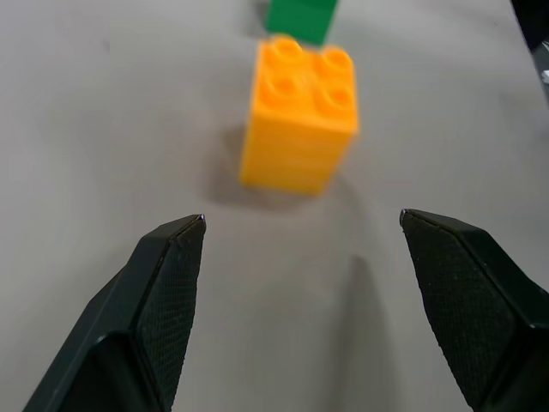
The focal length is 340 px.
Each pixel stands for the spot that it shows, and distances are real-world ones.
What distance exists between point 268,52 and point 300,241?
0.062m

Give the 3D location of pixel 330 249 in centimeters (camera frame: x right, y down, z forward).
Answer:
(1.9, 1.4, 11.4)

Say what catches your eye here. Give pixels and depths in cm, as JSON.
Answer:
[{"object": "green studded plastic cube", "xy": [299, 17], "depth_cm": 16.3}]

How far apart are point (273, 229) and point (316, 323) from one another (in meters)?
0.033

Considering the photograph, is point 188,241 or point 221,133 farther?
point 221,133

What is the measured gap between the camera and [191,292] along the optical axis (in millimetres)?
81

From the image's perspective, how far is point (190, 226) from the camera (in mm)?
89

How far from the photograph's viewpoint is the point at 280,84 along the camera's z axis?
0.340 feet

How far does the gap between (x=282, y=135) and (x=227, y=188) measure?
0.096 feet

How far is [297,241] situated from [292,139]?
3.4 centimetres

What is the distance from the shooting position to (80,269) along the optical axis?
0.095 meters

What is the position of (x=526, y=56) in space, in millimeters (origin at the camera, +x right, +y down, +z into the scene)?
(153, -92, 203)

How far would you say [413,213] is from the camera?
0.103 meters

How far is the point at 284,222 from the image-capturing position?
116 millimetres

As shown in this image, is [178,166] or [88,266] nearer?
[88,266]

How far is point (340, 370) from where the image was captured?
9.5 centimetres

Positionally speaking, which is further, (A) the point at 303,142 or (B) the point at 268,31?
(B) the point at 268,31

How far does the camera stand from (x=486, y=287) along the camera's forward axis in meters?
0.063
